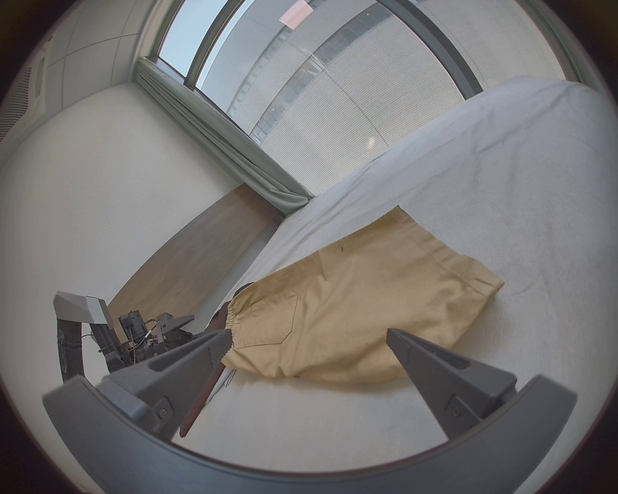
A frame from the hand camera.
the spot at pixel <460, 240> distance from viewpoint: 0.162 m
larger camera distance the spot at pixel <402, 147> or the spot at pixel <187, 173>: the spot at pixel <187, 173>
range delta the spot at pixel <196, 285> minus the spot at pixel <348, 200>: 0.223 m
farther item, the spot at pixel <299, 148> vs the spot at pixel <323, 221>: the spot at pixel <299, 148>
